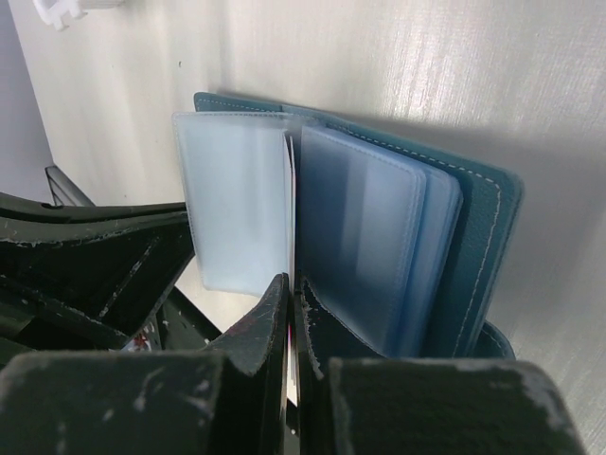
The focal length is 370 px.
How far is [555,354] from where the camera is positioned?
0.335 ft

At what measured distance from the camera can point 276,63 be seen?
147 millimetres

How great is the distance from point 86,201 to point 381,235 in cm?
45.1

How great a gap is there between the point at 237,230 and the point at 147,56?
13.3cm

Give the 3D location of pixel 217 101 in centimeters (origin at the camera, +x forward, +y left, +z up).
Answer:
(17.5, 4.0, 6.1)

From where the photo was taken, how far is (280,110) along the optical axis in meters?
0.150

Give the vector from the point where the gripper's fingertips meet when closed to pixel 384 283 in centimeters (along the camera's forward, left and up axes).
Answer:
(-2.9, -3.0, 0.3)

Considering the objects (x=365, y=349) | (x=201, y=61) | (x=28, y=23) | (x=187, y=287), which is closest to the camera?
(x=365, y=349)

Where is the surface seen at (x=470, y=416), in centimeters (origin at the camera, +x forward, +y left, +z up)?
(3.1, -1.4, -1.6)

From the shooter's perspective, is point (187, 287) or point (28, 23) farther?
point (28, 23)

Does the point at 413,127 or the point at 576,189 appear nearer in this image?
the point at 576,189

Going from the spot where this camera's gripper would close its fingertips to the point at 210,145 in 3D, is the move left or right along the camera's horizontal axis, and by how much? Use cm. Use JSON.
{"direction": "left", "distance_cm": 3.6}

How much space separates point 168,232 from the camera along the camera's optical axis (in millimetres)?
191

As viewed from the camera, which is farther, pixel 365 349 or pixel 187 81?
pixel 187 81

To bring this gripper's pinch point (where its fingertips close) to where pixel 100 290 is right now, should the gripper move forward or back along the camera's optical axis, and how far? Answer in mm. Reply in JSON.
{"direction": "forward", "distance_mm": 28}

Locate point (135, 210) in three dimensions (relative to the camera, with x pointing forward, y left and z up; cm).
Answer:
(19.0, 8.6, 1.0)

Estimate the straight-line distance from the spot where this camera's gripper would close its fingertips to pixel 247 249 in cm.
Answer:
4.2

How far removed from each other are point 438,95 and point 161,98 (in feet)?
0.600

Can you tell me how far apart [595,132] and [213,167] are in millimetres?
135

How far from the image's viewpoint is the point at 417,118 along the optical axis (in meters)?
0.111

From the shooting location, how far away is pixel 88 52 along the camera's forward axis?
29.9 cm

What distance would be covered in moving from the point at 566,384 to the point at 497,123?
0.245ft

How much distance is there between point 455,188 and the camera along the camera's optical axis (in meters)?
0.094

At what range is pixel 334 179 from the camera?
12.7cm

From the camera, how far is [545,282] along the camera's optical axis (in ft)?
0.323

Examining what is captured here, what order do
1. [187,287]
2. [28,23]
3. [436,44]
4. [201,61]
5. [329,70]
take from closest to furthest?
[436,44] < [329,70] < [201,61] < [187,287] < [28,23]

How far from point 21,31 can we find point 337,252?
52.3 cm
